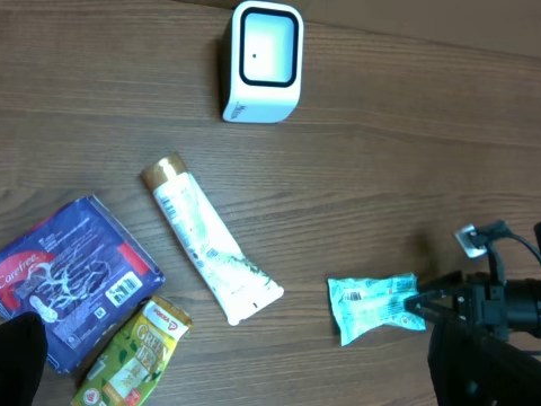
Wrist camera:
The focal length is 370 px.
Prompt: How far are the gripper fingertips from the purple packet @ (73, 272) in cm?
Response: Roughly 29.5 cm.

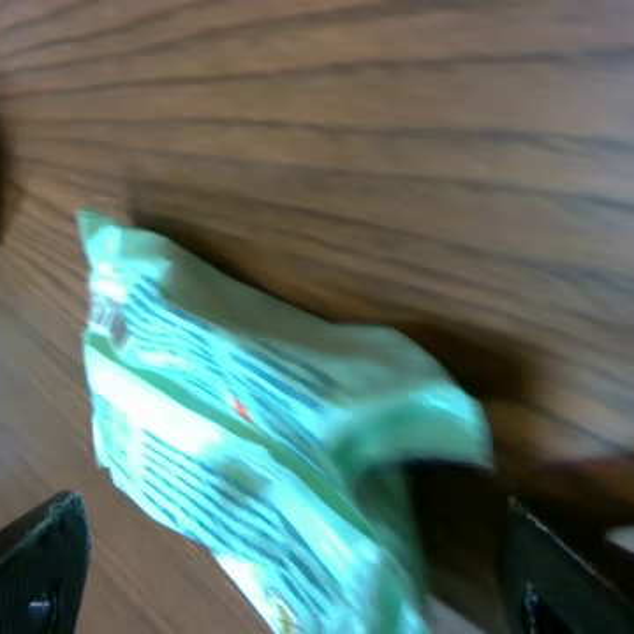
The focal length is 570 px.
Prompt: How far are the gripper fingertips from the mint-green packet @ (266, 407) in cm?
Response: Roughly 2.0 cm.

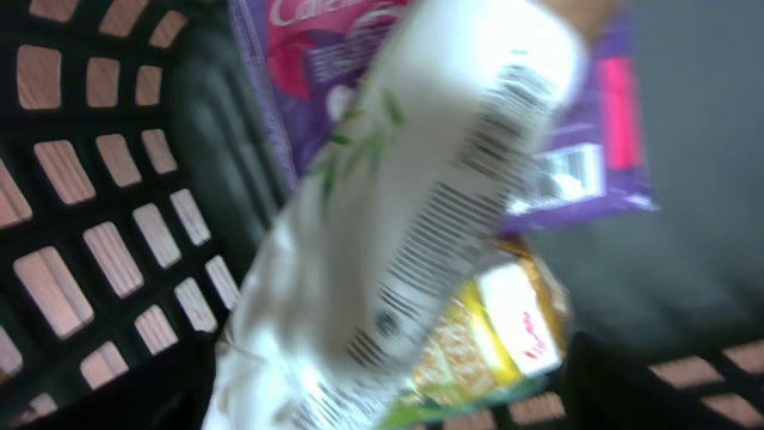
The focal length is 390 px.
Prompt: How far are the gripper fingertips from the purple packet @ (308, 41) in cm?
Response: Roughly 10.0 cm.

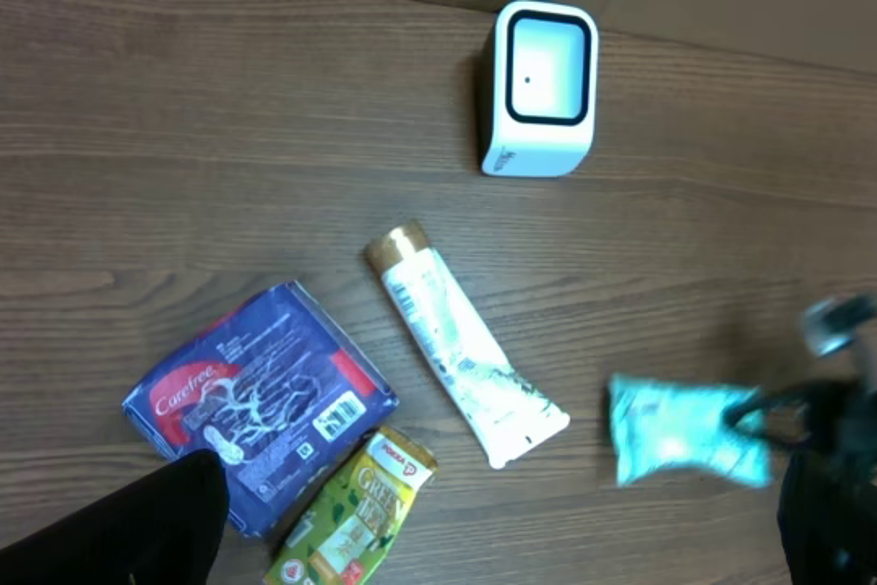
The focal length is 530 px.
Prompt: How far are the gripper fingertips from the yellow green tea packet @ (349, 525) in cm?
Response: Roughly 31.4 cm.

